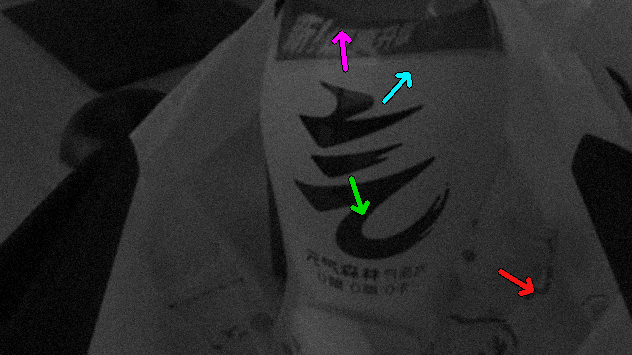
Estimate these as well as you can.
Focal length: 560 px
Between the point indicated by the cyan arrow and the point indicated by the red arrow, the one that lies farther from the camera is the point indicated by the red arrow.
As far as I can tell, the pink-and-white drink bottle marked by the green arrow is 14.0cm from the camera.
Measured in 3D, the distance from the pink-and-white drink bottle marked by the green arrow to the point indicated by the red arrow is 17.2cm.
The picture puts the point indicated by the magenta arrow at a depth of 12.1cm.
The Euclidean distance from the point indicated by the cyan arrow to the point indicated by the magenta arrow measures 1.7cm.
